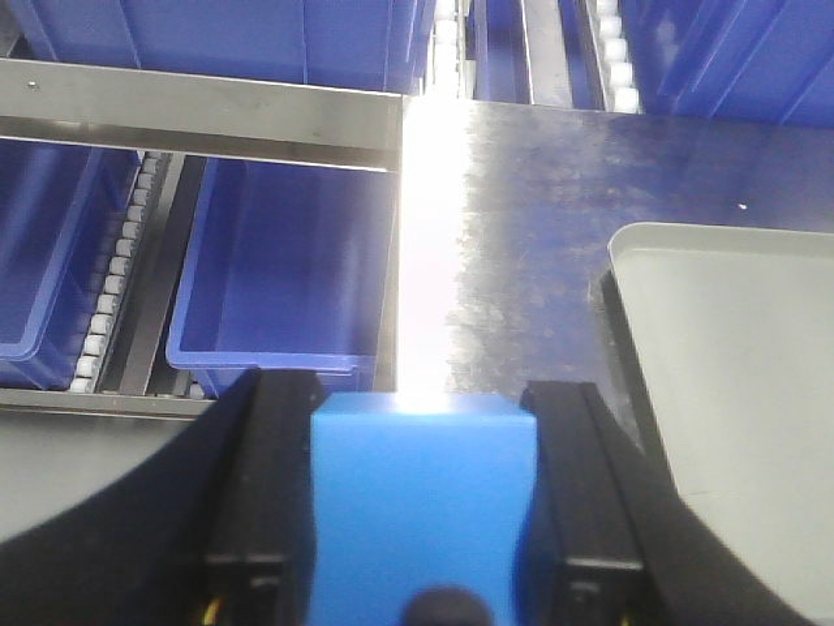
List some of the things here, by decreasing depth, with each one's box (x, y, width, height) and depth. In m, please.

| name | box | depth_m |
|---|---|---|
| blue plastic bin | [0, 141, 137, 248] | 1.164 |
| blue plastic bin | [167, 160, 230, 236] | 1.105 |
| blue plastic bin | [9, 0, 426, 93] | 0.512 |
| blue plastic bin | [622, 0, 212, 127] | 0.509 |
| gray plastic tray | [610, 223, 224, 402] | 0.395 |

